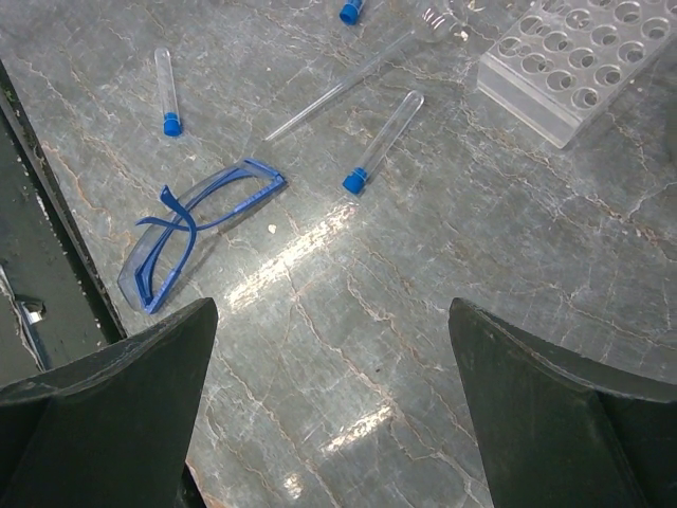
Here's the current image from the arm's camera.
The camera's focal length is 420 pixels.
Operator: I need to know: is the surface at (497, 361) nearer the camera than the surface at (46, 273) is?
Robot: yep
Operator: The surface at (384, 222) or the surface at (77, 459), farther from camera? Answer in a sentence.
Robot: Ranking the surface at (384, 222) and the surface at (77, 459) by depth, the farther comes out as the surface at (384, 222).
Operator: What is the direct line distance between the surface at (384, 222) and the surface at (46, 273) in m? Answer in a sentence.
Robot: distance from the surface at (384, 222) to the surface at (46, 273) is roughly 0.301 metres
Operator: For this image, determine the depth of the surface at (409, 438). (Unit: m) Answer in a sentence.
Robot: The surface at (409, 438) appears at a camera distance of 0.270 metres.
